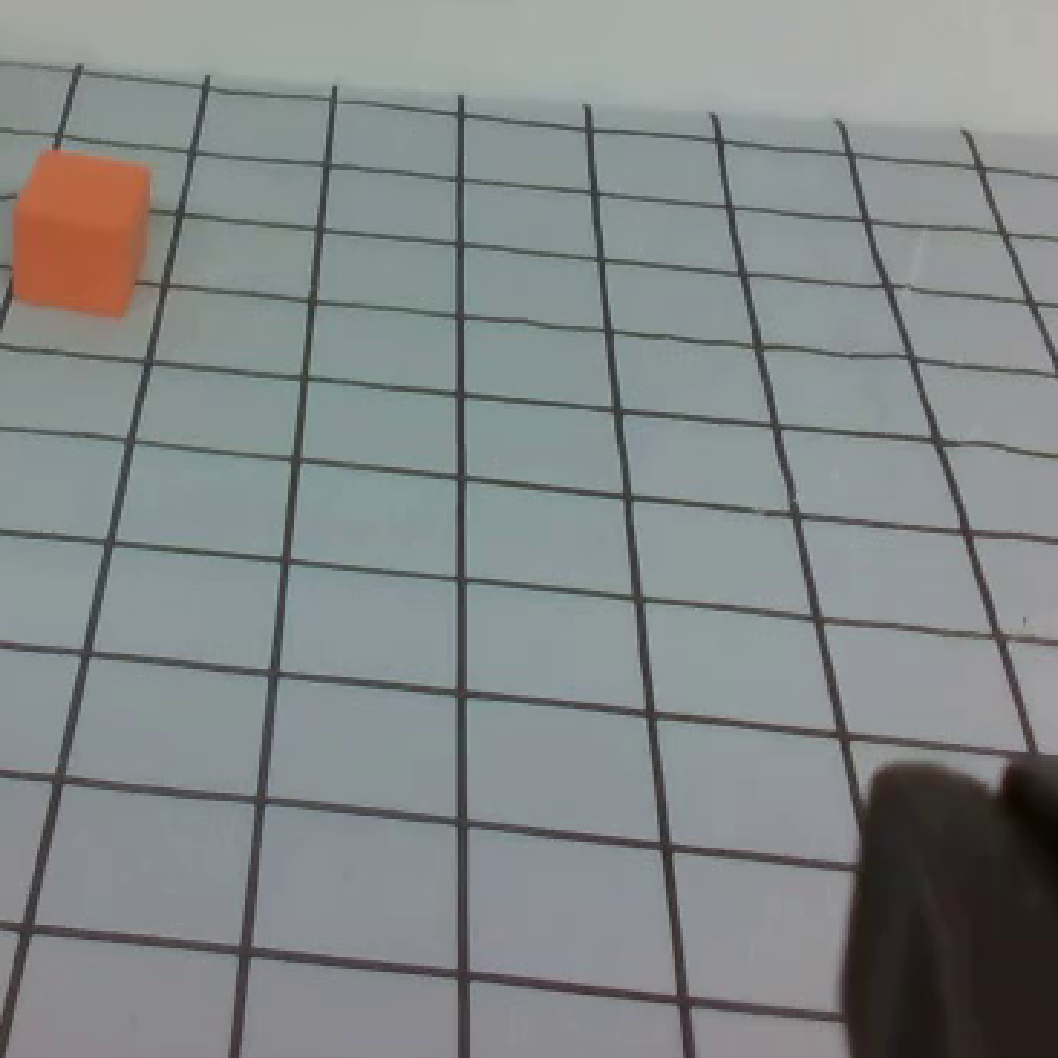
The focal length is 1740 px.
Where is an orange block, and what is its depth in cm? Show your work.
Position in the image: (82, 211)
Opposite edges: (68, 307), (90, 156)
Apparent size = sqrt((90 - 68)^2 + (307 - 156)^2) = 153 px
Actual size ≈ 5.0 cm
Depth = focal length * actual size / apparent size = 1740 * 5.0 / 153 = 56.9 cm
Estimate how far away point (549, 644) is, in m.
0.474
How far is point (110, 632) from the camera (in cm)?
46.2
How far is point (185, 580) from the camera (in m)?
0.478
